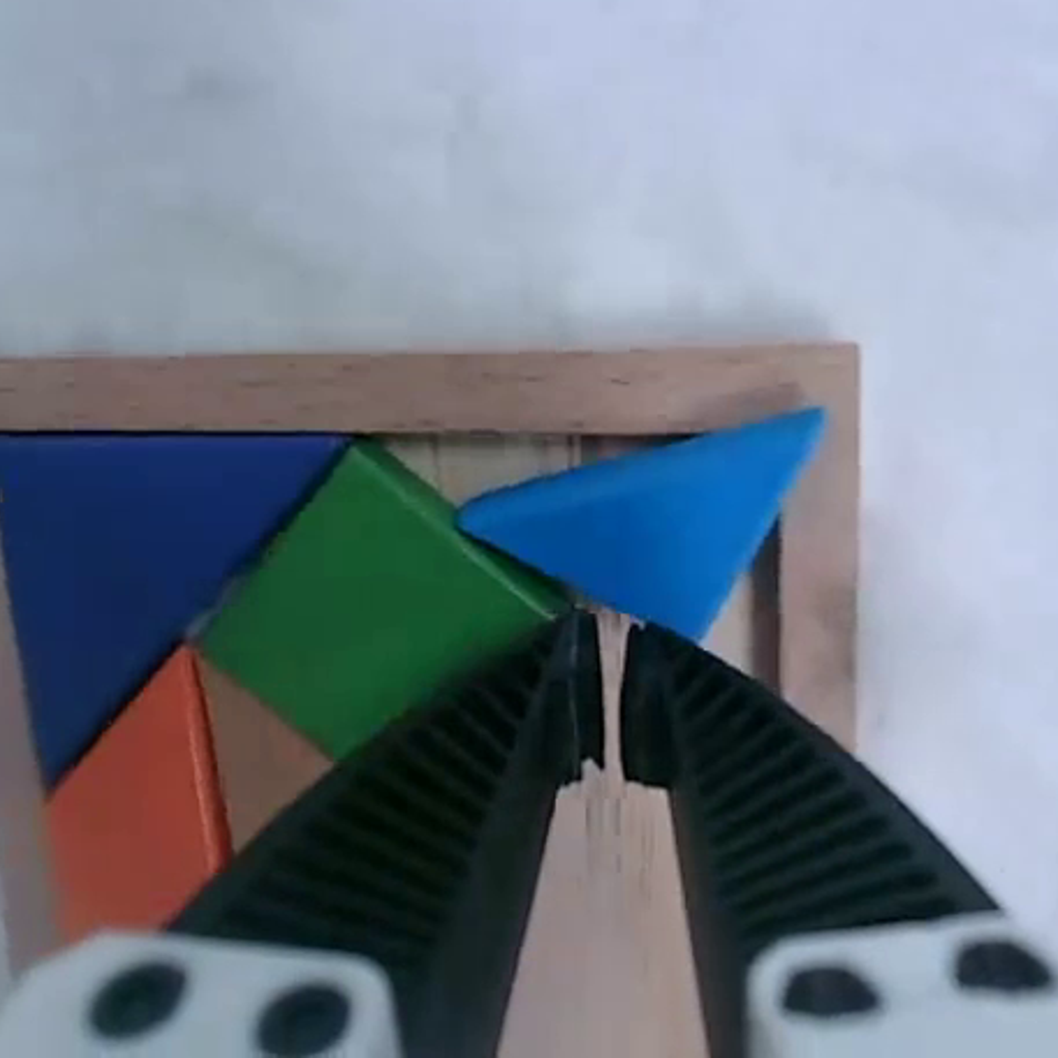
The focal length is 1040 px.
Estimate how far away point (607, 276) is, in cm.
13.0
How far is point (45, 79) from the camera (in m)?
0.13
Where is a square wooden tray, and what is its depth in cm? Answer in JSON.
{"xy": [816, 598], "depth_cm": 13.0}
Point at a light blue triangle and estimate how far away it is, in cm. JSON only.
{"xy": [642, 524], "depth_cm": 12.3}
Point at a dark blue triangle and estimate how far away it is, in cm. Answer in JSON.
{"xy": [109, 538], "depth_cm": 13.4}
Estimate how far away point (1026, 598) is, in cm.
13.5
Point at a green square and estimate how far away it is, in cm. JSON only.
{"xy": [364, 598], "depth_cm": 13.2}
